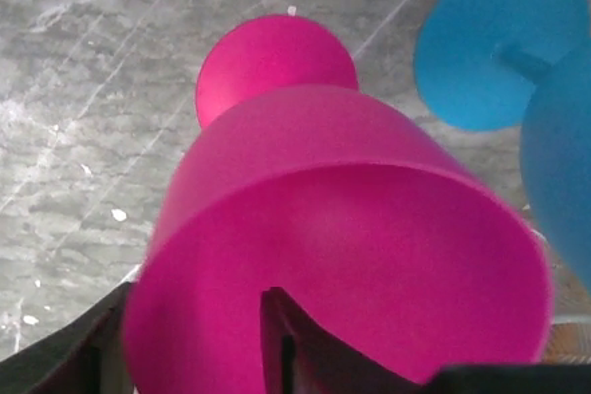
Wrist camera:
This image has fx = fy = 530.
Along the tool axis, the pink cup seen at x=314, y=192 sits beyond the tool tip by 2.9 cm.
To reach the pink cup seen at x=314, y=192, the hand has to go right.
